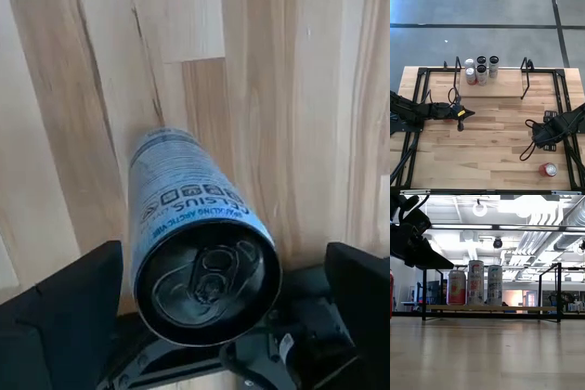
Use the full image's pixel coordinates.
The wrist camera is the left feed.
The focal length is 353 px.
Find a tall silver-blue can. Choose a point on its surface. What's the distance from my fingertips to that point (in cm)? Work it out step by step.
Where the fingertips would meet: pixel (234, 254), depth ≈ 10.9 cm
Tall silver-blue can: pixel (193, 234), depth ≈ 11.9 cm
Ahead = object depth - fingertip depth = 11.9 - 10.9 = 1.0 cm
Right of the fingertips ≈ -1.3 cm
Down from the fingertips ≈ -0.5 cm
Distance = √(ahead² + right² + down²) = √(1.0² + (-1.3)² + (-0.5)²) = 1.7 cm
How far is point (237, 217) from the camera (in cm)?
12.3
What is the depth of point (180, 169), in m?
0.163
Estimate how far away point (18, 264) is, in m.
0.276
